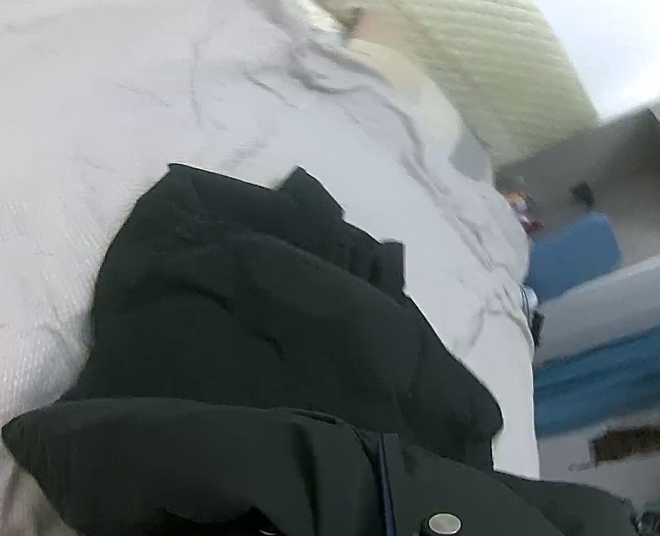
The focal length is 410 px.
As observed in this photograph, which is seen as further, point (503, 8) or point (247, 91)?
point (503, 8)

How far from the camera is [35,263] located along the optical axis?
0.302 metres

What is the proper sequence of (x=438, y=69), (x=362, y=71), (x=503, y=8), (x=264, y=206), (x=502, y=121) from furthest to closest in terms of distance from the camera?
(x=502, y=121) → (x=438, y=69) → (x=503, y=8) → (x=362, y=71) → (x=264, y=206)

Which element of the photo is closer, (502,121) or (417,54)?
(417,54)

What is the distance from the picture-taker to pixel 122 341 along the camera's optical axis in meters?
0.282

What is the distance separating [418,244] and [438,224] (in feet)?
0.446

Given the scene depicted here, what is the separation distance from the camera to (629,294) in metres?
1.464

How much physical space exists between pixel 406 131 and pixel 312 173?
338 millimetres

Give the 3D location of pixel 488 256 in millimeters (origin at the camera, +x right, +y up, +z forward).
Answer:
(434, 41, 1061)

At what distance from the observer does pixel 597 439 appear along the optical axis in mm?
1187

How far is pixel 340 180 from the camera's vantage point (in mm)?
703

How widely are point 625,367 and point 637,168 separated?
110.5 centimetres

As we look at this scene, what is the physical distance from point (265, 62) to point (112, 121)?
325 millimetres

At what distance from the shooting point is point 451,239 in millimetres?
933

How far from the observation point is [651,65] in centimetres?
108.1

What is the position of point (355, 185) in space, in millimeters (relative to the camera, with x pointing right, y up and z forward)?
(44, 152, 730)

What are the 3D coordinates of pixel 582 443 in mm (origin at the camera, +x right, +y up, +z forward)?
(1473, -968, 1858)

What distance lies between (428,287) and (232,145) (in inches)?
18.07

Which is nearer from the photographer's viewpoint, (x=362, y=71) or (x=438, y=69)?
(x=362, y=71)

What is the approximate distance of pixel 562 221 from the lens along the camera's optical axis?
5.507ft

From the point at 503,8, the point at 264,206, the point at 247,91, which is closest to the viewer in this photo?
the point at 264,206

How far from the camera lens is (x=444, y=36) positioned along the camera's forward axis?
1133 millimetres

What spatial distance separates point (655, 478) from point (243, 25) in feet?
7.945
